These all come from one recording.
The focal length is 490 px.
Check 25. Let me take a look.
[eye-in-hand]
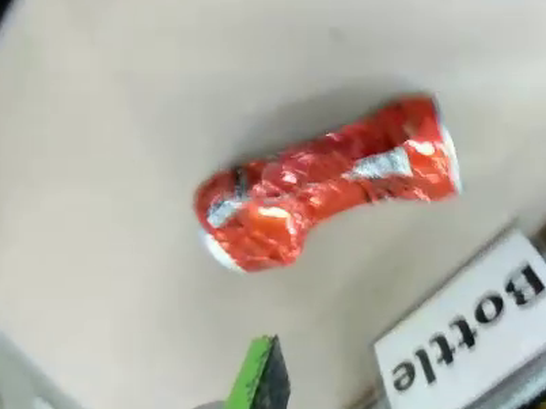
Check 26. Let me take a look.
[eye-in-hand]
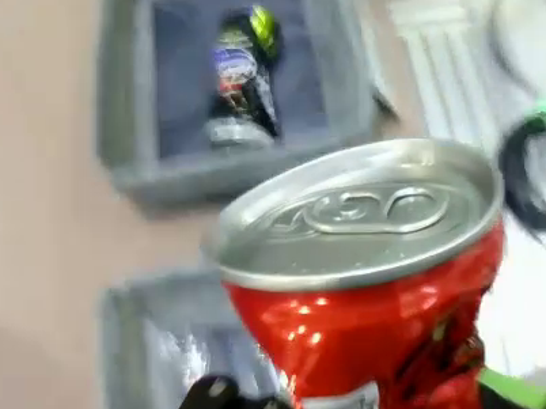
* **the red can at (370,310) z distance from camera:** 0.09m
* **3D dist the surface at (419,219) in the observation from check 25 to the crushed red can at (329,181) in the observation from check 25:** 0.07m
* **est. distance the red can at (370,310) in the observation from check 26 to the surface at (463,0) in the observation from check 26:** 0.67m
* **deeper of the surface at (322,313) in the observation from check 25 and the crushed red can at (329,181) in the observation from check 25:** the surface at (322,313) in the observation from check 25
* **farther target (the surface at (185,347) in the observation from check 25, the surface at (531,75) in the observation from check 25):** the surface at (185,347) in the observation from check 25
